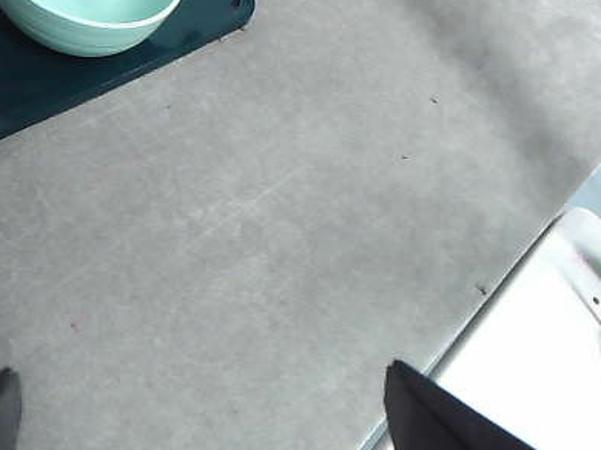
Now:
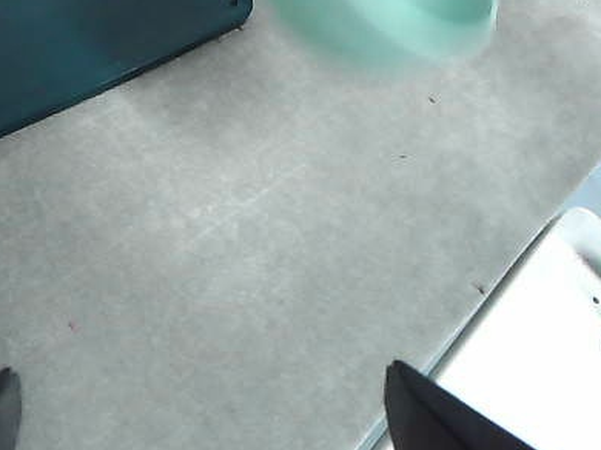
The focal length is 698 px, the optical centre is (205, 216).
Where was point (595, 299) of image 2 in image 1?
[595, 300]
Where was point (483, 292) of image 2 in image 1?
[484, 292]
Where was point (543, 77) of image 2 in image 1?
[544, 78]
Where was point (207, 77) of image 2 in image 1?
[209, 78]
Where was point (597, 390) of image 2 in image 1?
[591, 390]
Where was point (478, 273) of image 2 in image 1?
[480, 274]
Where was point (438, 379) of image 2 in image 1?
[438, 380]
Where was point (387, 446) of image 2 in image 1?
[387, 446]
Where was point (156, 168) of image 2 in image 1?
[158, 169]
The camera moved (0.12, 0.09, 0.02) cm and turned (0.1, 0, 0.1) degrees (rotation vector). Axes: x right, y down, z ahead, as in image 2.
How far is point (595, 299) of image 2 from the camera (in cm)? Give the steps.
Match in image 1: (595, 300)
Lens distortion: small
With the camera's turn undone = (595, 300) rotated by (-0.1, 0, -0.1) degrees = (595, 301)
Shift in y = 301 - 299 = 2 px, too small to triangulate
Depth by eye ~ 51.3 cm
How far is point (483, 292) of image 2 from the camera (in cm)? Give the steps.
Match in image 1: (484, 292)
Lens distortion: small
With the camera's turn undone = (484, 292) rotated by (-0.1, 0, -0.1) degrees = (484, 293)
Shift in x = 484 - 483 = 1 px, too small to triangulate
Depth by eye ~ 47.6 cm
